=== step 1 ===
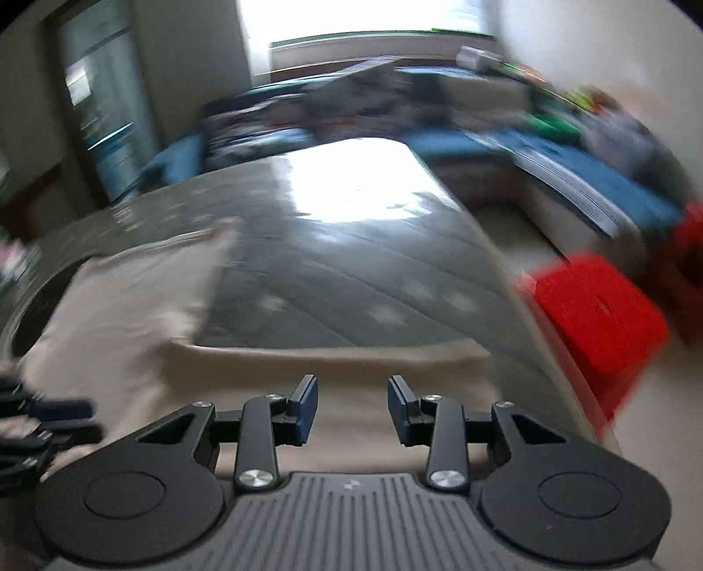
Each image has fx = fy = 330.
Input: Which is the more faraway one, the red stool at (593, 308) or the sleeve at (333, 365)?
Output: the red stool
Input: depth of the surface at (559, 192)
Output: 115.3 cm
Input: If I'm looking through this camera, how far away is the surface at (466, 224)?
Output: 33.6 cm
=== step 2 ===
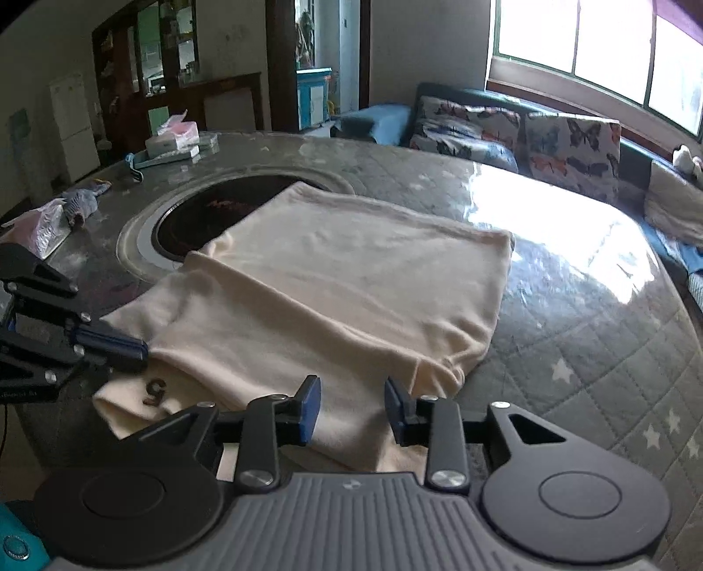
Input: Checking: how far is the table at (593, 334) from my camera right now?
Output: 23.3 cm
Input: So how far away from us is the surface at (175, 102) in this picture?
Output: 222.1 cm
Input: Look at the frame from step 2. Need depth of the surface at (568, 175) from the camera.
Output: 142.9 cm
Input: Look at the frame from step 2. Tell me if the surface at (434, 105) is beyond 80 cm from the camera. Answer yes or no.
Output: yes
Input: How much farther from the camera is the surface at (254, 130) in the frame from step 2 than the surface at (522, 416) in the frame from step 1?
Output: 239.6 cm
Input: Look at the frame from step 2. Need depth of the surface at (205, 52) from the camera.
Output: 209.0 cm
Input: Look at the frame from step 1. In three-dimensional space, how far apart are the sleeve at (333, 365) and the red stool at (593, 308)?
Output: 52.7 cm
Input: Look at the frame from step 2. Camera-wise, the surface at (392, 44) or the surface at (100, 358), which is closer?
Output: the surface at (100, 358)
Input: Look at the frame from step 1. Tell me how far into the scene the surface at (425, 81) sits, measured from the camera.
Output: 170.2 cm
